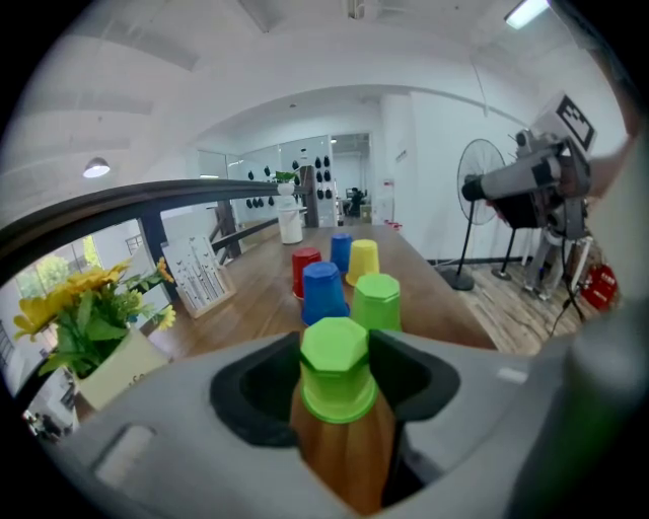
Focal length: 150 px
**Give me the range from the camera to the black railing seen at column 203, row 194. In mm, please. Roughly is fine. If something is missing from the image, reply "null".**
391 millimetres

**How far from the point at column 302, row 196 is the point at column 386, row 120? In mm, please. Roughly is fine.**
2364 millimetres

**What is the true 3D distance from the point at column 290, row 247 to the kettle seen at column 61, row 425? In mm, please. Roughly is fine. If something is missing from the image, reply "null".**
null

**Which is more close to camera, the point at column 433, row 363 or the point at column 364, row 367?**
The point at column 433, row 363

